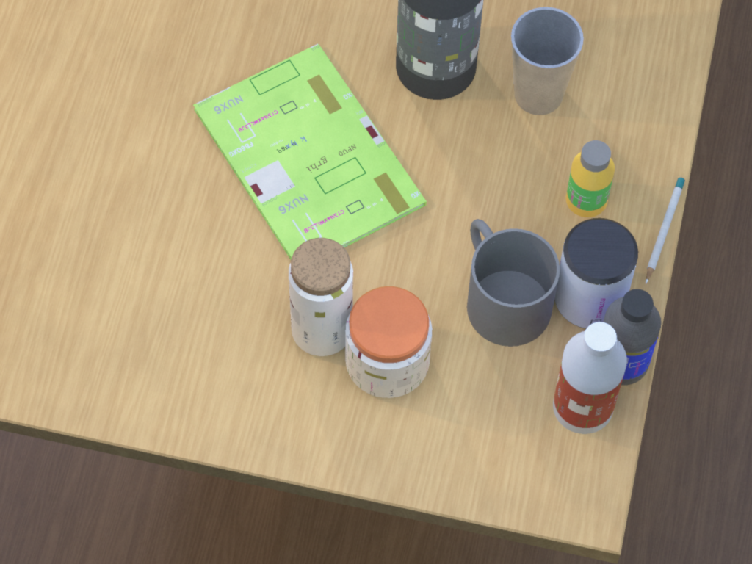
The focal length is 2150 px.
Prompt: Is the gap between the camera and the jar @ (320, 296) smaller than 90 cm?
(a) No (b) Yes
Response: (a)

Prompt: Give me the range from the camera to the can @ (595, 269).
(a) 24 cm (b) 50 cm (c) 211 cm (d) 103 cm
Response: (c)

Prompt: How far does the camera sit from the point at (653, 393)?
(a) 312 cm (b) 156 cm
Response: (a)

Prompt: how far apart the point at (273, 205) and the mug @ (511, 284)
(a) 26 cm (b) 17 cm (c) 40 cm
Response: (a)

